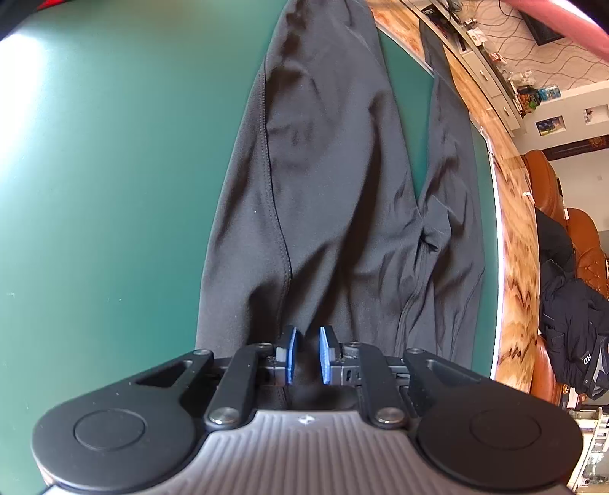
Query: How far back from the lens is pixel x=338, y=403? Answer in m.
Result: about 0.162 m
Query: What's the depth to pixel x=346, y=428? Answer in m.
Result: about 0.056 m
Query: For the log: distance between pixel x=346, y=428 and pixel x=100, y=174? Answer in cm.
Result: about 13.7 cm
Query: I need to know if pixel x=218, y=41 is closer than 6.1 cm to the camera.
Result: no
